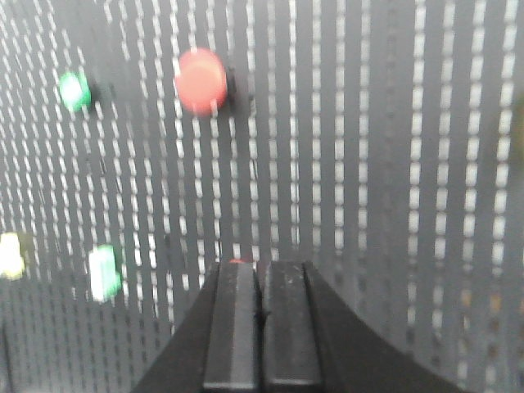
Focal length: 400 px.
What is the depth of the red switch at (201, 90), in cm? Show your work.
Actual size ≈ 4.9 cm
Edges: (201, 48), (201, 115)
Size in pixels = 115 − 48 = 67 px
Distance = focal length × actual size ÷ size in pixels = 400 × 4.9 ÷ 67 = 29.3 cm
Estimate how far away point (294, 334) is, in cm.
8.1
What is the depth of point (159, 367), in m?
0.069
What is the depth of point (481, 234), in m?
0.249
